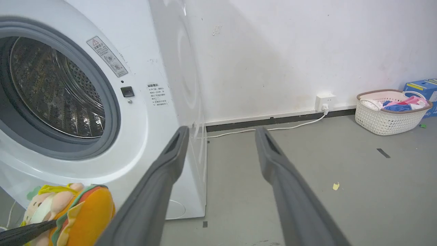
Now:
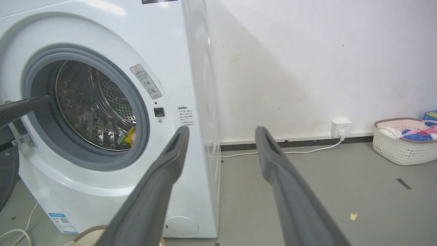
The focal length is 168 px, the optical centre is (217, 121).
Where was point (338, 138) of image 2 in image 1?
[322, 113]
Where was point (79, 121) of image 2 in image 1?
[48, 109]
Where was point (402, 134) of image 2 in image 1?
[383, 106]
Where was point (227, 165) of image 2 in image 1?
[214, 145]
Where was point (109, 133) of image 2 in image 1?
[84, 120]
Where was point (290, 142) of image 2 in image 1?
[275, 119]
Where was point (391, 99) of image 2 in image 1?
[374, 71]
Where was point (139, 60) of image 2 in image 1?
[96, 32]
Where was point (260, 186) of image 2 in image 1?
[246, 164]
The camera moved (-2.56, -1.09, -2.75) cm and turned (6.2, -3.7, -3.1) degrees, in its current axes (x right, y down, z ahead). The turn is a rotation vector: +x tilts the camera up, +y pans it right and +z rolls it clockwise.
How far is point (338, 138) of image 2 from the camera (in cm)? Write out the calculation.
In image 1: (322, 113)
Lens distortion: small
With the camera's turn undone = (322, 113) rotated by (-6.2, 3.7, 3.1) degrees = (338, 138)
Shift in x = 338 − 338 = 0 px, too small to triangulate
Estimated depth ≈ 95.6 cm
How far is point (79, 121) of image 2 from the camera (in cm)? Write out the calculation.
In image 1: (48, 109)
Lens distortion: too large to triangulate
Estimated depth ≈ 58.2 cm
